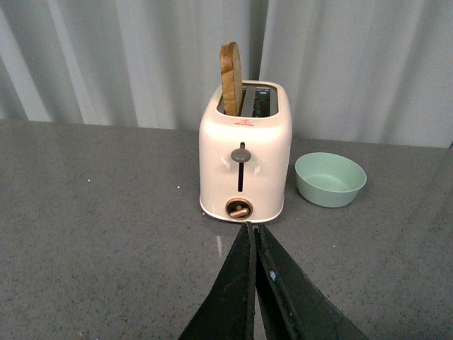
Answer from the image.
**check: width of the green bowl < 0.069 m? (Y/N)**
N

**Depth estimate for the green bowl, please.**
0.534 m

